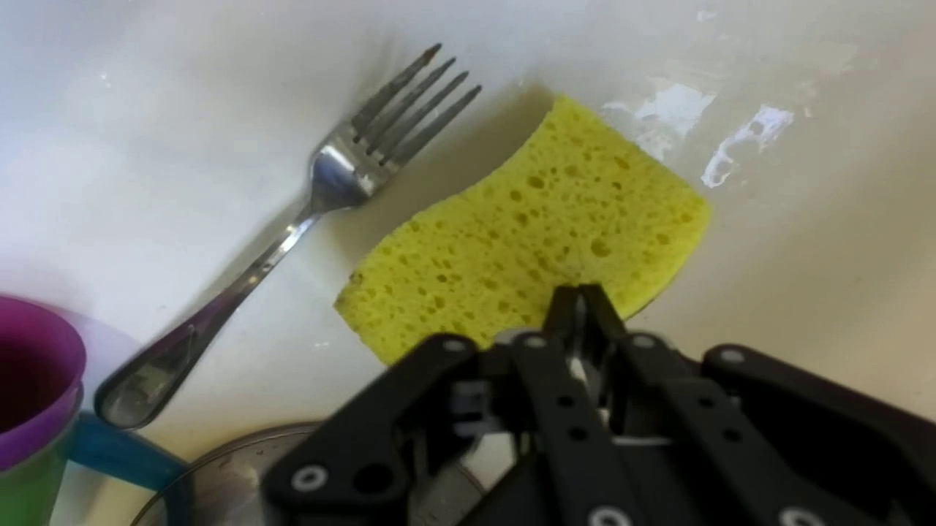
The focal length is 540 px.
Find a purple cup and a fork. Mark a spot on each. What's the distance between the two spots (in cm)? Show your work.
Purple cup: pixel (44, 356), depth ≈ 20.7 cm
Fork: pixel (368, 147), depth ≈ 20.1 cm
Gap in the image plane ≈ 15.0 cm
Depth gap = 20.7 − 20.1 = 0.6 cm
Straight-line distance = √(gap in the image plane² + depth gap²) = √(15.0² + 0.6²) = 15.0 cm
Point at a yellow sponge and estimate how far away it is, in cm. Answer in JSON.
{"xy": [580, 216], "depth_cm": 15.0}
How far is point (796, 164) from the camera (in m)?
0.231
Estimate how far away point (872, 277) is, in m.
0.257
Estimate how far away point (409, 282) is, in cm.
15.5
